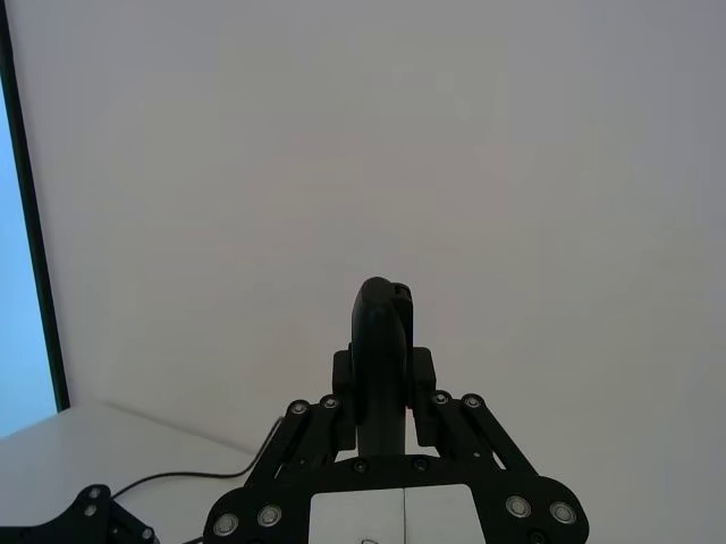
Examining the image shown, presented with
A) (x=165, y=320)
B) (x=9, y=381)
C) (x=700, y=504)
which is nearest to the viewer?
(x=700, y=504)

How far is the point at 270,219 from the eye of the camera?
1.803 ft

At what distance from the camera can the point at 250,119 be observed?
528mm

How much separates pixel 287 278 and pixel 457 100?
286mm

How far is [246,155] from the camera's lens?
1.779ft

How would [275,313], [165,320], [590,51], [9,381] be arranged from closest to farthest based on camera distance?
[590,51]
[275,313]
[165,320]
[9,381]

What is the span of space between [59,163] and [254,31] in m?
0.408

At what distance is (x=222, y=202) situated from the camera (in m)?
0.574

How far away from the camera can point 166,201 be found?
61.2 cm

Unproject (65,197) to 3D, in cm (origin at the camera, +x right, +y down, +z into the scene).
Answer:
(-47.4, -11.7, 69.7)

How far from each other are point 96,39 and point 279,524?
710 millimetres

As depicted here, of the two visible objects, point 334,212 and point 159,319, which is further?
point 159,319

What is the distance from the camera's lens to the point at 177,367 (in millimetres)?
683

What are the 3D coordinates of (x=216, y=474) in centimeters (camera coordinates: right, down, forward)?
(-19.8, 26.9, 58.7)

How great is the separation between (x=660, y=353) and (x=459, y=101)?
30.2cm

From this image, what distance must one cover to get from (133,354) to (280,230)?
0.374 meters

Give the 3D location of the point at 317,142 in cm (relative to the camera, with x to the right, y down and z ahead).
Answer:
(-5.4, -14.6, 50.0)

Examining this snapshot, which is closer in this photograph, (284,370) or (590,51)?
(590,51)

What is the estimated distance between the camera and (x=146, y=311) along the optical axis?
0.681m

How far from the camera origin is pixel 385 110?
0.459 meters

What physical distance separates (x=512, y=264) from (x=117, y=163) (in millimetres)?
556

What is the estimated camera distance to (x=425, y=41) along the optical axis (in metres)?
0.426

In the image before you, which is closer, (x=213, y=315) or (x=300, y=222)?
(x=300, y=222)
